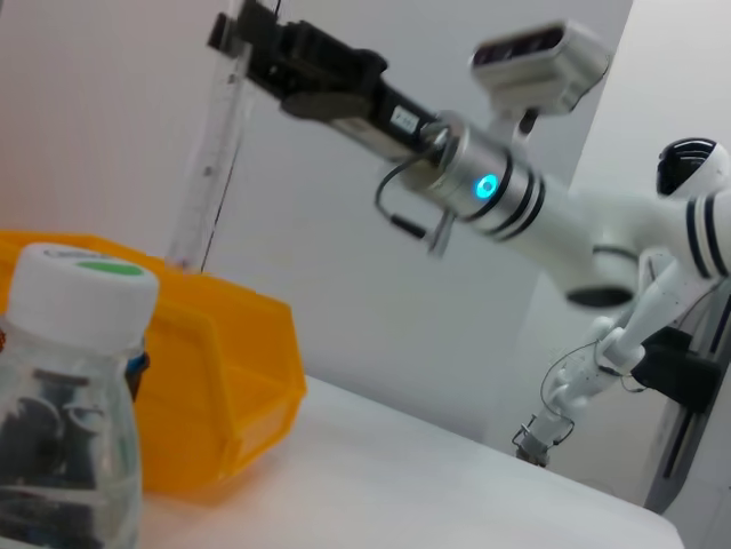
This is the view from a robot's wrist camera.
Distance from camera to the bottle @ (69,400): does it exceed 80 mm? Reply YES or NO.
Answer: YES
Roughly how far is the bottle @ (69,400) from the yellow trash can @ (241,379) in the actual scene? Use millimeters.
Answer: 390 mm
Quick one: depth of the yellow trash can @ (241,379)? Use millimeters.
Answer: 546 mm
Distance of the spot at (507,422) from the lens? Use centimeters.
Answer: 240.0 cm
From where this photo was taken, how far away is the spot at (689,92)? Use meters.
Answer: 2.237 m
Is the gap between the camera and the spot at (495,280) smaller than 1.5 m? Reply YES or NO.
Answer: YES
